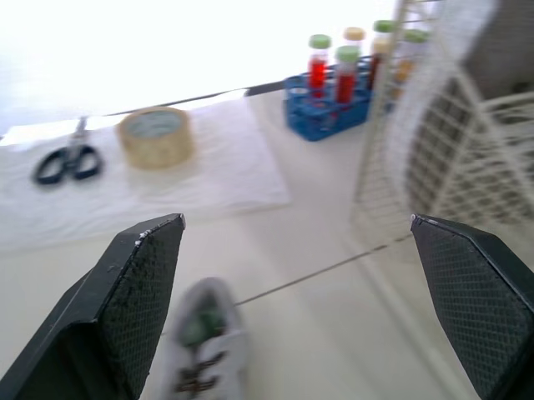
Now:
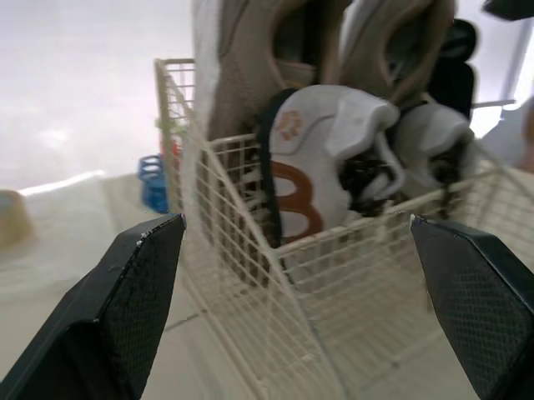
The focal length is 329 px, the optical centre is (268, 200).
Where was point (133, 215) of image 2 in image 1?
[278, 140]
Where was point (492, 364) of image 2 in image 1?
on the gripper
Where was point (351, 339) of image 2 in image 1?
hidden
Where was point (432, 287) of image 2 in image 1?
on the gripper
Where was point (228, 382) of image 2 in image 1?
[406, 321]
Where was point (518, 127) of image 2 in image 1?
out of view
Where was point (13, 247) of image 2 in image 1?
[185, 163]
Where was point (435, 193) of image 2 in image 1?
out of view
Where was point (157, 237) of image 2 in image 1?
on the gripper
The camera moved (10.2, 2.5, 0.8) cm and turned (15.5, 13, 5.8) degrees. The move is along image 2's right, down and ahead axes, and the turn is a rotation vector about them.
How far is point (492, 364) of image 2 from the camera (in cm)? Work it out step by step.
In image 1: it moves with the camera, so can't triangulate
Estimated depth: about 6.5 cm
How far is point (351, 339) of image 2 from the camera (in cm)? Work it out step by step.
In image 1: hidden, so can't triangulate
Estimated depth: about 29.3 cm
